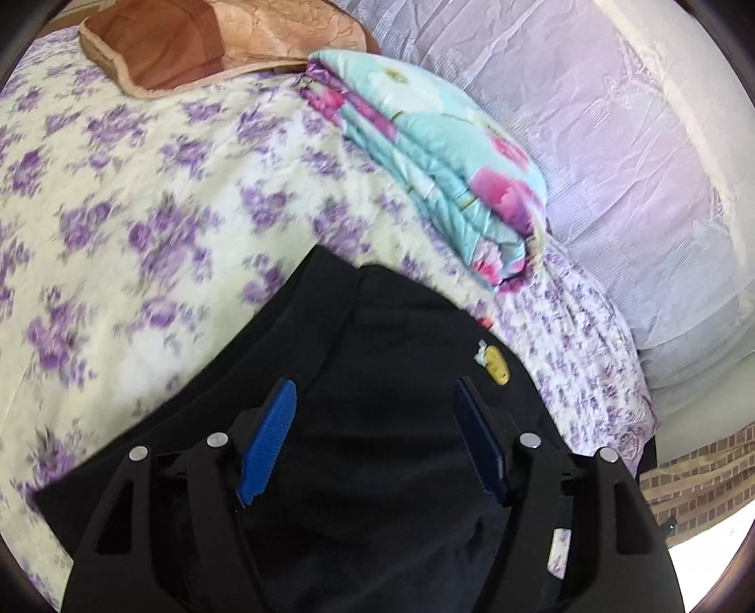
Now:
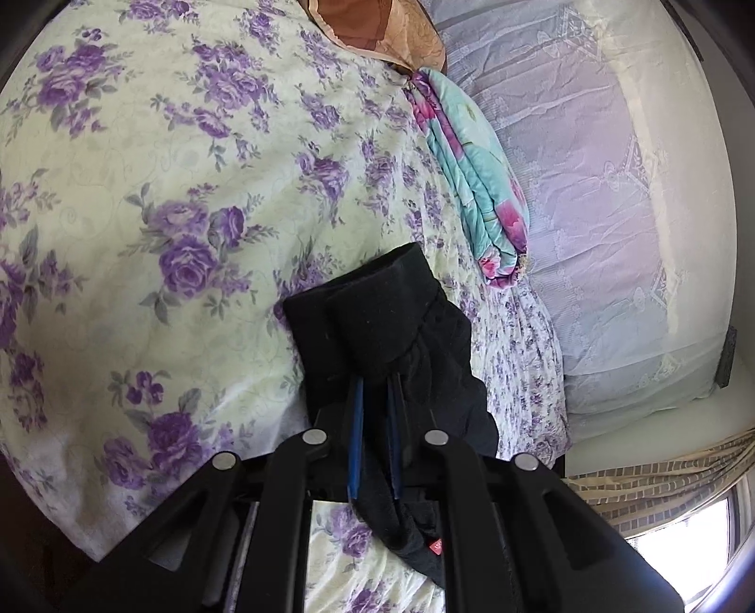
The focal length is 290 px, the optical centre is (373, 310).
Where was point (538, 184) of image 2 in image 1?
[537, 133]
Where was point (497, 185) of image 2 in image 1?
[458, 152]
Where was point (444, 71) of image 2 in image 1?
[371, 49]
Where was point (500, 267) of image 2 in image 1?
[505, 265]
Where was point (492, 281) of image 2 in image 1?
[501, 286]
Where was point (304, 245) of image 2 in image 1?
[37, 441]
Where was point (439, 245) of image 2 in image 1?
hidden
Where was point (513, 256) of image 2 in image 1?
[517, 244]
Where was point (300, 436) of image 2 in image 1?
on the gripper
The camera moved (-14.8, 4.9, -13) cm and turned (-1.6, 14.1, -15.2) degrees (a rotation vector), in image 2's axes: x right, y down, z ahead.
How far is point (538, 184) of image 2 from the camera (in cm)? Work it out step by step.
Match in image 1: (537, 133)
Lens distortion: too large to triangulate
Estimated depth ≈ 72.0 cm
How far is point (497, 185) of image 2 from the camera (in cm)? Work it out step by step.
Match in image 1: (458, 152)
Lens distortion: too large to triangulate
Estimated depth ≈ 45.4 cm
